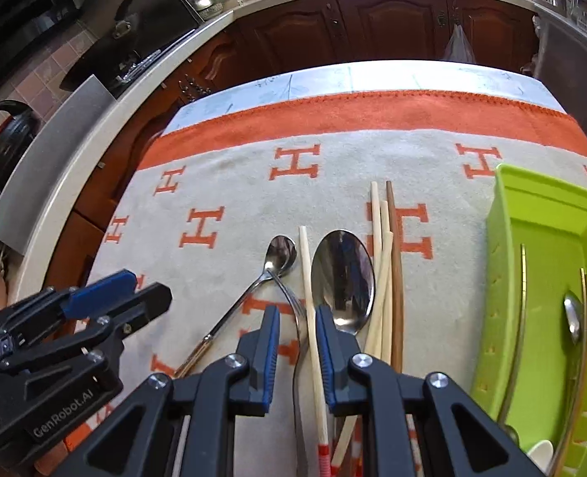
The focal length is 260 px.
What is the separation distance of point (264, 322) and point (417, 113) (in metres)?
0.242

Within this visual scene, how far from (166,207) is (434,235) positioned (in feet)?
0.895

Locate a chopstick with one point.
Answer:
(310, 304)

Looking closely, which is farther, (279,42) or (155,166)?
(279,42)

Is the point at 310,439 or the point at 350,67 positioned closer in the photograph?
the point at 310,439

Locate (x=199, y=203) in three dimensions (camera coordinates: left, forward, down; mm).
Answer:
(97, 250, -37)

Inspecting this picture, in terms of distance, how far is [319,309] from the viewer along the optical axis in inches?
4.59

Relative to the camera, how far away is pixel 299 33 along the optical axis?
67.0 centimetres

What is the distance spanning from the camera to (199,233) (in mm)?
230

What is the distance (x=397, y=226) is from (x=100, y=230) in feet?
1.470

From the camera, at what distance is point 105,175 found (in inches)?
13.76

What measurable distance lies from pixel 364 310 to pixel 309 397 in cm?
6.5

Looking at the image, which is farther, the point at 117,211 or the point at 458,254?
the point at 117,211

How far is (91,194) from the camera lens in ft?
1.068

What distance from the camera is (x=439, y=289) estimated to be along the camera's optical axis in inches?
5.52

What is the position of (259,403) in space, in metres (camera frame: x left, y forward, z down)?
(0.010, 0.064, 0.049)

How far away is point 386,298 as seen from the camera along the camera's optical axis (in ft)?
0.473

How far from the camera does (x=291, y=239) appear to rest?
0.194 meters
